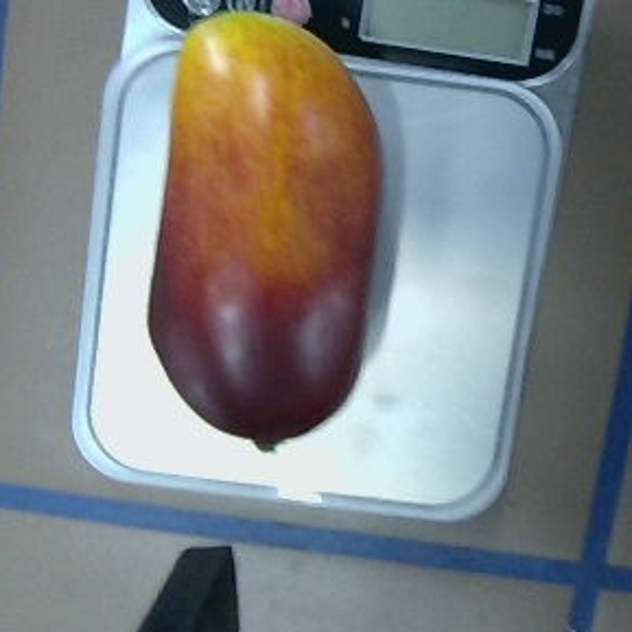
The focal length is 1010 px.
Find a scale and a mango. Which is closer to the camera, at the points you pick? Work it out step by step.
Scale: pixel (451, 9), depth: about 32.2 cm
Mango: pixel (272, 191), depth: about 25.3 cm
Depths: 25.3 < 32.2
Closer to the camera: mango
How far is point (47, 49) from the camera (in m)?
0.34
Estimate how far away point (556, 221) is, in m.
0.35
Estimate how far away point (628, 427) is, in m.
0.36
